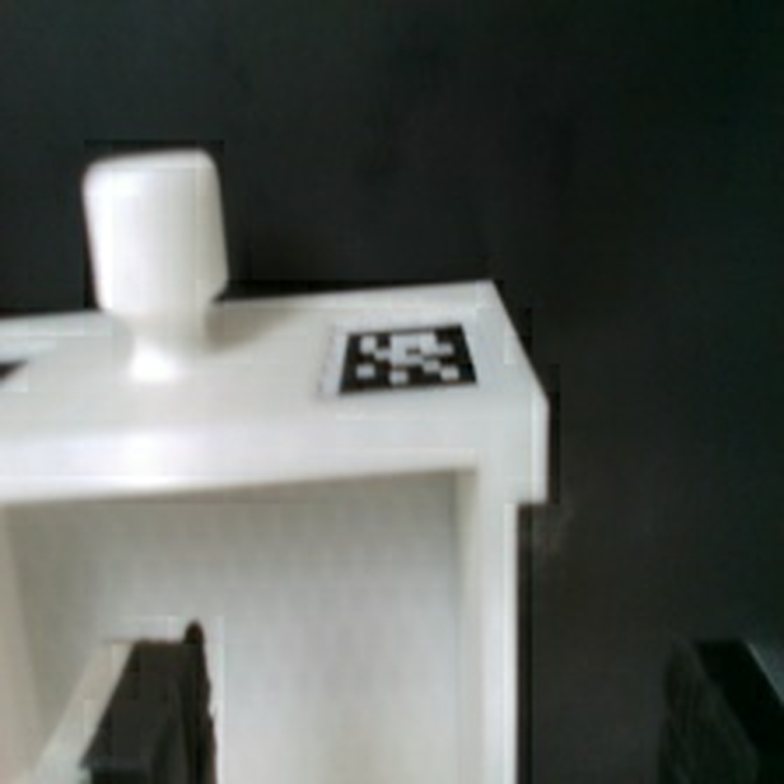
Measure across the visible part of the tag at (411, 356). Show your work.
True size ≈ 1.9 cm
Edges: (346, 361), (468, 353)
Size in the image = √((468 − 346)² + (361 − 353)²) = 122 px
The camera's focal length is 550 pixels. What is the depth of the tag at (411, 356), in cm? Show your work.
Distance = focal length × true size / size in the image = 550 × 1.9 / 122 = 8.6 cm
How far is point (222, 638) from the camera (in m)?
0.126
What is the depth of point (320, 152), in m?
0.107
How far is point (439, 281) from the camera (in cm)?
11.2
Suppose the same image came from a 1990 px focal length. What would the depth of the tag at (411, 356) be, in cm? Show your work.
Distance = focal length × true size / size in the image = 1990 × 1.9 / 122 = 31.0 cm
